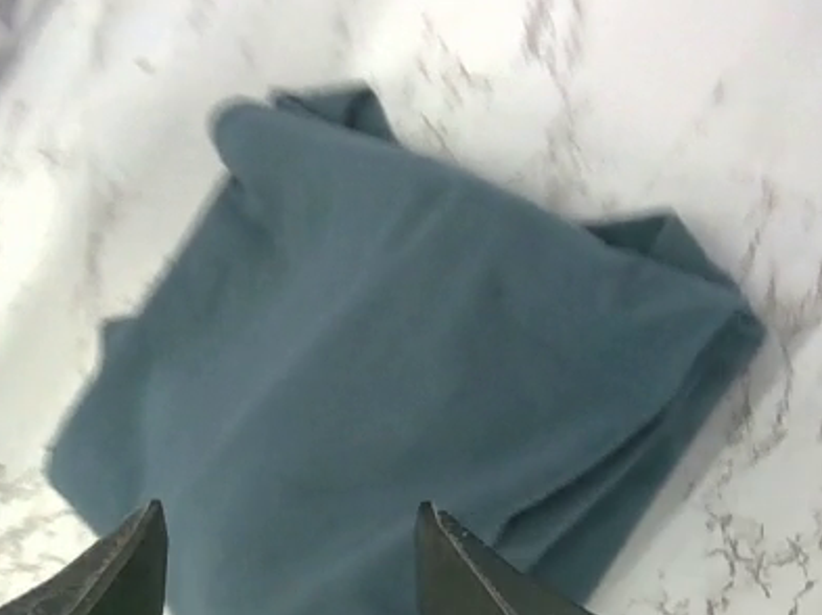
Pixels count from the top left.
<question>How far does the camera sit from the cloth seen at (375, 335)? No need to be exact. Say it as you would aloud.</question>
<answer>two hundred fifty-six millimetres</answer>
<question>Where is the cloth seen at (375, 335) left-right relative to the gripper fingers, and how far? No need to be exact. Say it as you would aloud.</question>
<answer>twenty-six millimetres right</answer>
